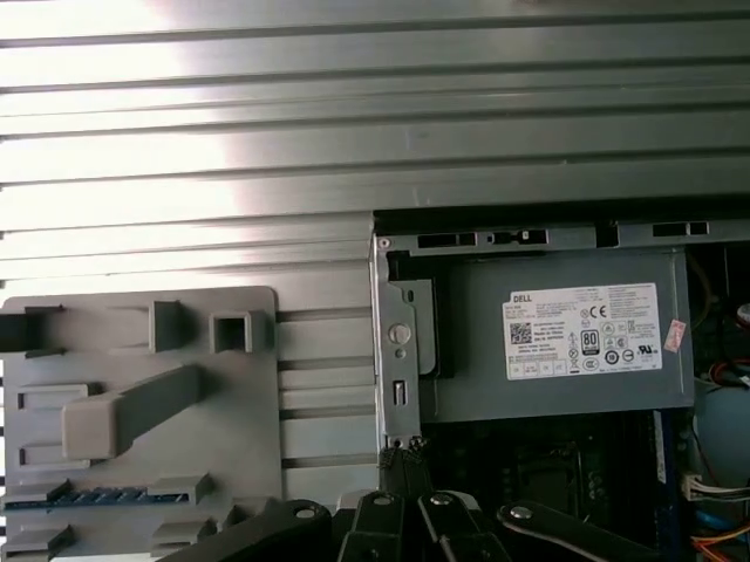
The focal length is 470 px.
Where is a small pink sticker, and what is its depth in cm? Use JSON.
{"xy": [675, 338], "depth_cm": 22.6}
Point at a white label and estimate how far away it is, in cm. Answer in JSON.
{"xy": [581, 330], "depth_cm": 22.5}
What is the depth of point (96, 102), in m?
0.381
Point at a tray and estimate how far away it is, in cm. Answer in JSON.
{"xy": [251, 410], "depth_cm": 36.9}
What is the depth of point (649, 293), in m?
0.227
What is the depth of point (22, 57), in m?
0.382
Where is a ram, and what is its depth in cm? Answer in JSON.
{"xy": [94, 498], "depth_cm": 34.9}
